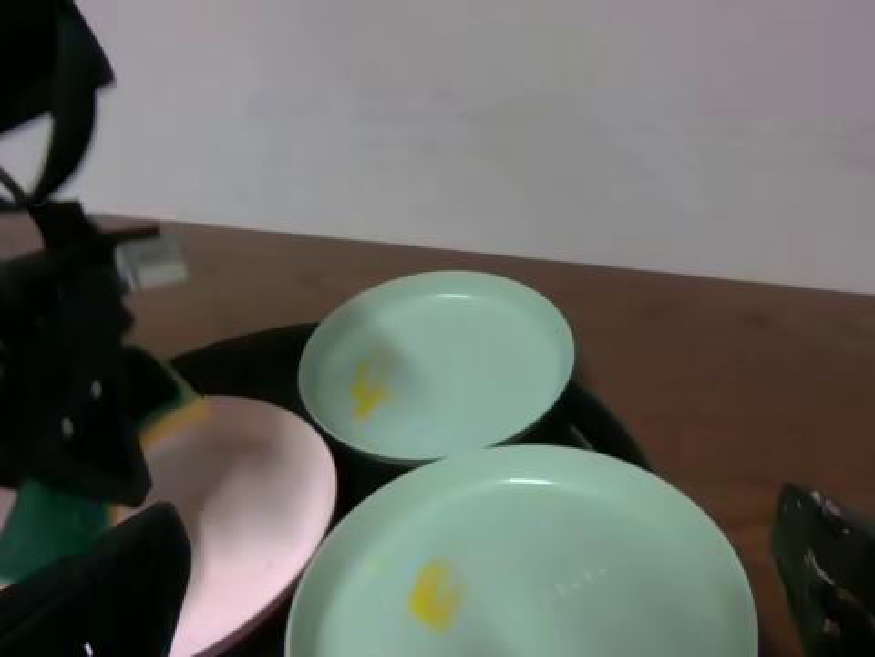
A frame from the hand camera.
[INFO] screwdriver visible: NO.
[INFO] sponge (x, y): (57, 511)
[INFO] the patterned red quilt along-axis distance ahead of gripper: Not in this picture.
